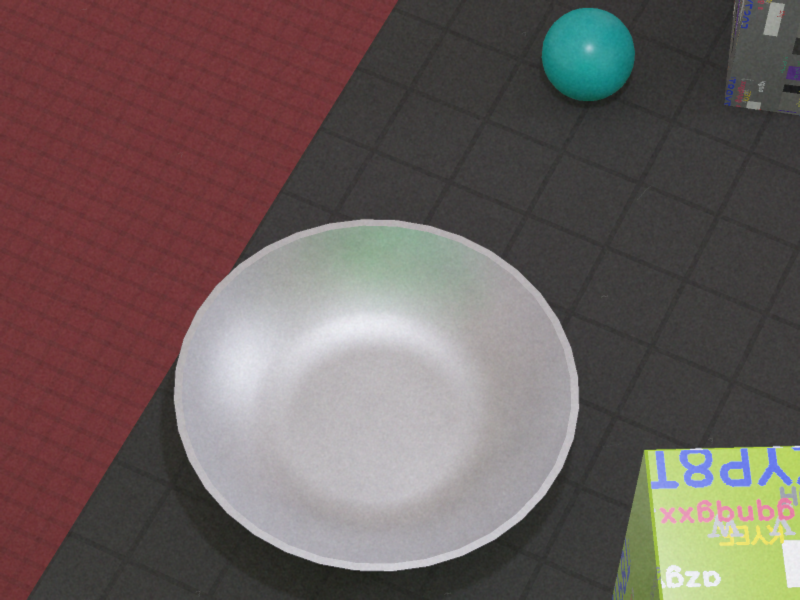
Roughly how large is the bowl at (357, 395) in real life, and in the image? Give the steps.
True span: about 15.7 cm
Opposite edges: (174, 395), (578, 395)
Span in the image = 578 - 174 = 404 px
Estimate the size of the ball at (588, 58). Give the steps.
True span: about 3.9 cm
Opposite edges: (588, 8), (588, 100)
Span in the image = 100 - 8 = 92 px
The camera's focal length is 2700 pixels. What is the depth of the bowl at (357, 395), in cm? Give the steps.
Depth = focal length * true span / span in the image = 2700 * 15.7 / 404 = 104.9 cm
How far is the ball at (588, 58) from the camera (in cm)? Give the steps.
Depth = focal length * true span / span in the image = 2700 * 3.9 / 92 = 114.5 cm
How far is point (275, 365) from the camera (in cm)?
108.9
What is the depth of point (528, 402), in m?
1.073
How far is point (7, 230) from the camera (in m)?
2.106
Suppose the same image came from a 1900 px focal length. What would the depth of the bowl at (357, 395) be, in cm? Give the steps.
Depth = focal length * true span / span in the image = 1900 * 15.7 / 404 = 73.8 cm
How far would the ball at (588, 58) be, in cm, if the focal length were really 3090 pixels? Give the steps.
Depth = focal length * true span / span in the image = 3090 * 3.9 / 92 = 131.0 cm
